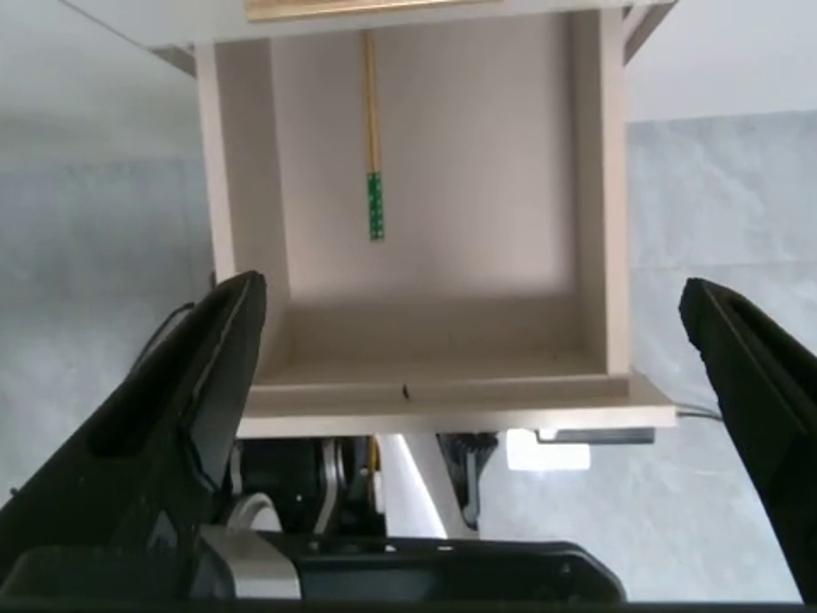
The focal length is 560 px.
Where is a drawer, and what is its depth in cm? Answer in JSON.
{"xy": [448, 326], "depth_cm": 62.8}
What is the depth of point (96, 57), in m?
0.42
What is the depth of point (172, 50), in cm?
43.0
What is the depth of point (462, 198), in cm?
61.4
